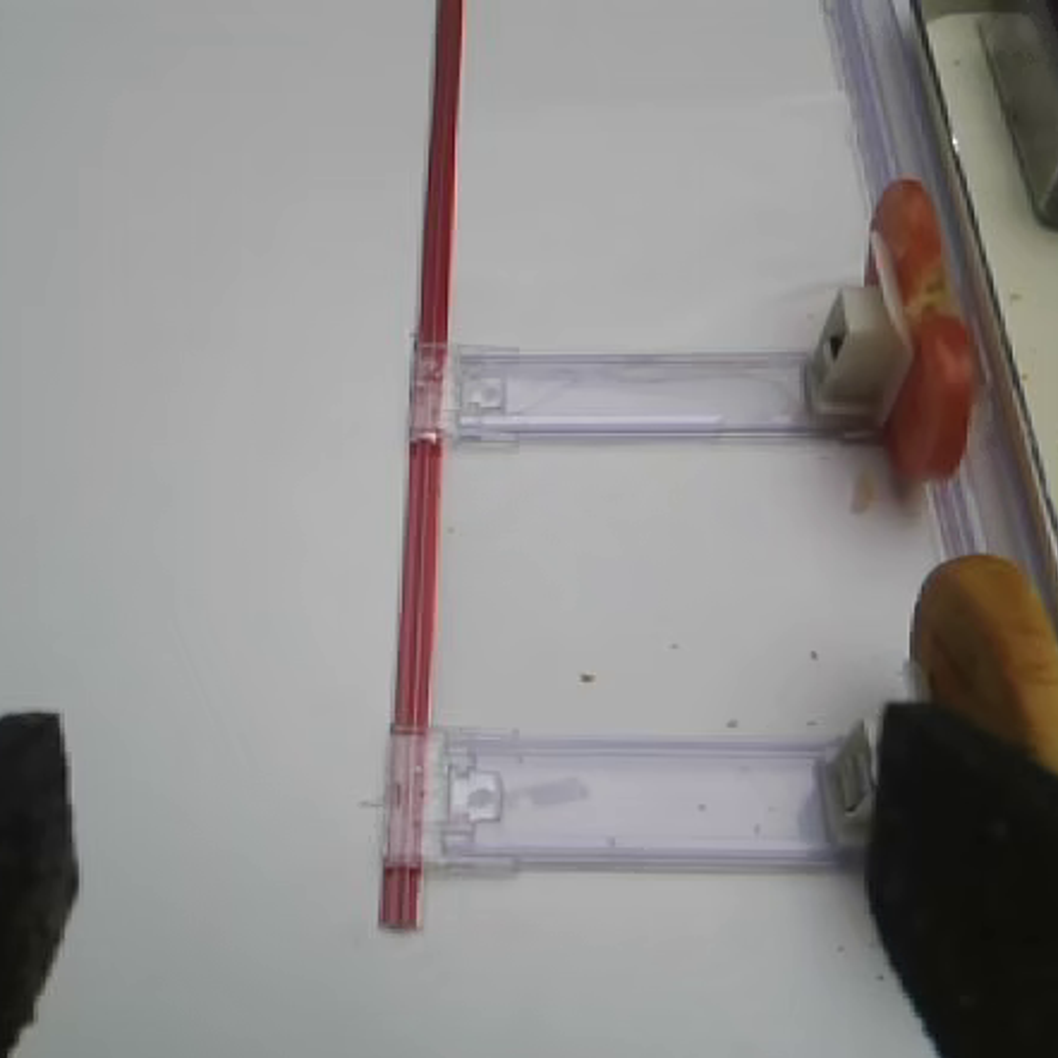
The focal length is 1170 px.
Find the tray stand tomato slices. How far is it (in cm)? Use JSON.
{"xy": [922, 360], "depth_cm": 32.8}
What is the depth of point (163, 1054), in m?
0.297
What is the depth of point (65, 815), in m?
0.103
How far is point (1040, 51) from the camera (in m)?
0.424
